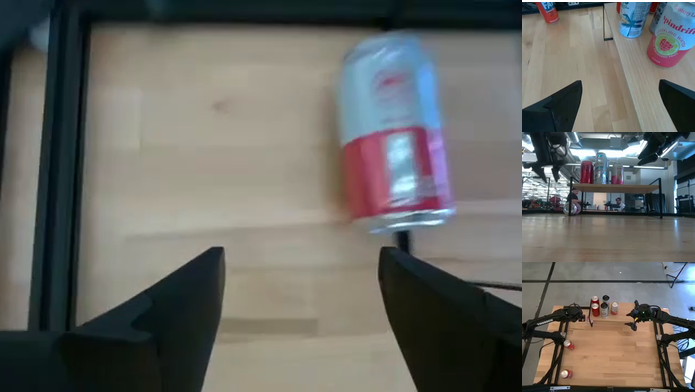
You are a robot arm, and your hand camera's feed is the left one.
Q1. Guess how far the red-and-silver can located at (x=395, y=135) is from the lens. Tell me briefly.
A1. Somewhere near 224 mm.

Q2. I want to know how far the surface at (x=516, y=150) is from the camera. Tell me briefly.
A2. The depth is 284 mm.

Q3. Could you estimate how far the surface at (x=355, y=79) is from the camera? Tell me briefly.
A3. Approximately 241 mm.

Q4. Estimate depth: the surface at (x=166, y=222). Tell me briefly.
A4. Its depth is about 257 mm.

